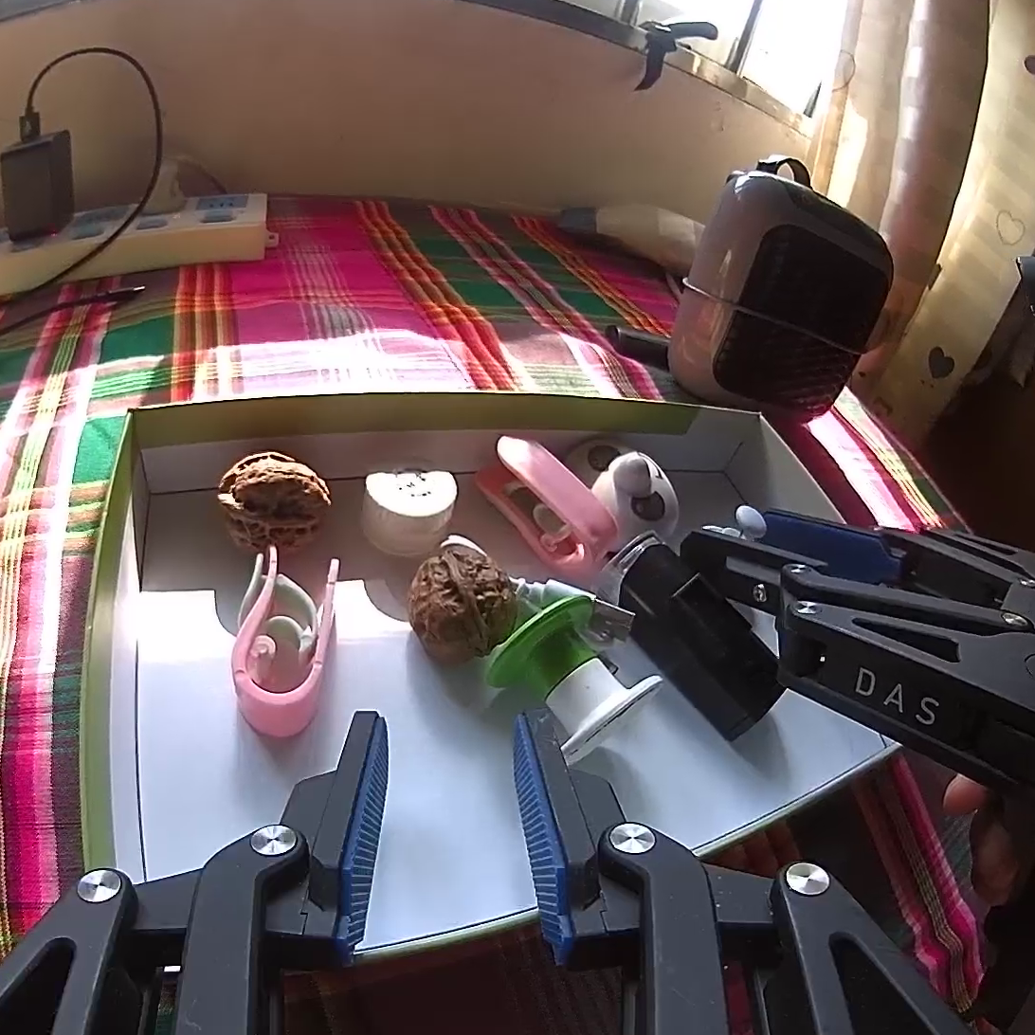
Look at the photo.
Operator: left or right: which way does the green-topped white stopper go to reach the white cap @ x=408, y=508?
Robot: left
Operator: Suppose the fingers open to 50 millimeters. Is the white cap @ x=408, y=508 too wide to slip between them?
Robot: nope
